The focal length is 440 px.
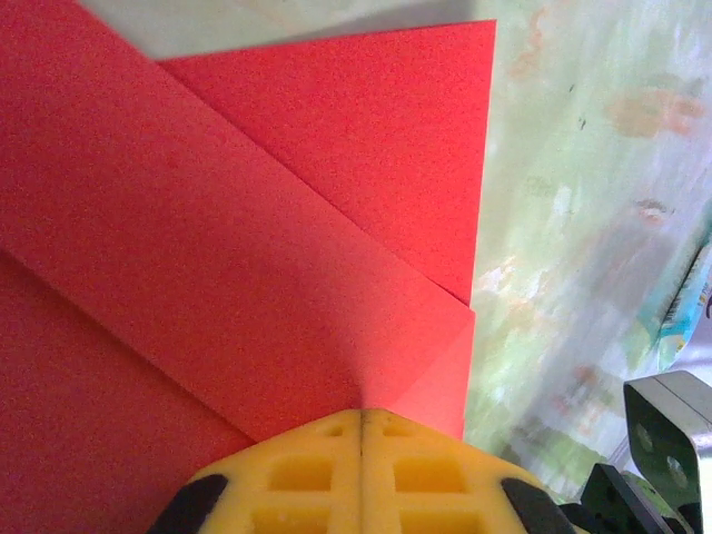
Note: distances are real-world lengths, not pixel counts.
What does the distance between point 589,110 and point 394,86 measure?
0.281 feet

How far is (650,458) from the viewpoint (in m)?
0.167

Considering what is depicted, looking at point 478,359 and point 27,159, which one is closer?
point 27,159

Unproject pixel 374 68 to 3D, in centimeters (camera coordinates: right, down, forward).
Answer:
(0.3, -3.0, 6.5)

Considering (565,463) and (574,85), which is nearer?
(574,85)

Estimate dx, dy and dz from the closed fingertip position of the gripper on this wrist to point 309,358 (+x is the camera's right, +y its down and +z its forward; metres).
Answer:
(-0.009, -0.014, -0.020)

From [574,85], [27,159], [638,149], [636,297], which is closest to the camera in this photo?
[27,159]

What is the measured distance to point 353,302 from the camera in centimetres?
7.7

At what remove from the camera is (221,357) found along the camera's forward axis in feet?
0.209

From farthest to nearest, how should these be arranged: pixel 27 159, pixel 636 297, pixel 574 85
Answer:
pixel 636 297 > pixel 574 85 > pixel 27 159

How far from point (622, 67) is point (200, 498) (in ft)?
0.513

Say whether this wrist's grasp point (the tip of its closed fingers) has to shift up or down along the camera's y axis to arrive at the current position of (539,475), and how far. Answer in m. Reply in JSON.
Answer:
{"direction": "down", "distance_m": 0.086}

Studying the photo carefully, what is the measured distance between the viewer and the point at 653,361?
0.445 m

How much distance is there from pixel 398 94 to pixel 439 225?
2.8 cm

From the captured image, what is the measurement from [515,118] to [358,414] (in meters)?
0.073

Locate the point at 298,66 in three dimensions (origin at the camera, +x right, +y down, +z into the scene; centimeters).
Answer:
(-0.7, -2.6, 5.7)

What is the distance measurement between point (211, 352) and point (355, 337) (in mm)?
27

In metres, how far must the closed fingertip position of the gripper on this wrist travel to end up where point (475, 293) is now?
0.042

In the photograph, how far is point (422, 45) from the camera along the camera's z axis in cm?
7.0

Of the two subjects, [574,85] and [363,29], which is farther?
[574,85]

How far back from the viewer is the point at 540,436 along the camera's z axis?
8.38 inches

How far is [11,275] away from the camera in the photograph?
0.044m

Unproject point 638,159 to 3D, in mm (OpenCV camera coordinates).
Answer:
(114, -43, 175)

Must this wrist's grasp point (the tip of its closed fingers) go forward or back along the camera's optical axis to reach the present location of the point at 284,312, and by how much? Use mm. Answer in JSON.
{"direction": "back", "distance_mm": 26}

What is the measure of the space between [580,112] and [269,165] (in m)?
0.102

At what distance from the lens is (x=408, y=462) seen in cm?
7.1

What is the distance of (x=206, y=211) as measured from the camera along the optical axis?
56 mm
